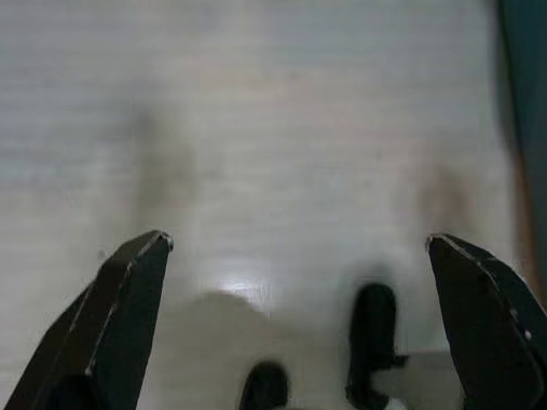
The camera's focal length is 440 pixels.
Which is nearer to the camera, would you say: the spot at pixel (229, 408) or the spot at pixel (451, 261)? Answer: spot at pixel (451, 261)
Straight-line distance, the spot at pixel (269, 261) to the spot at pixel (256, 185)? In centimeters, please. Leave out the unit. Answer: 11.8
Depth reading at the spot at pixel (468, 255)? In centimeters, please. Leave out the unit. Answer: 9.5
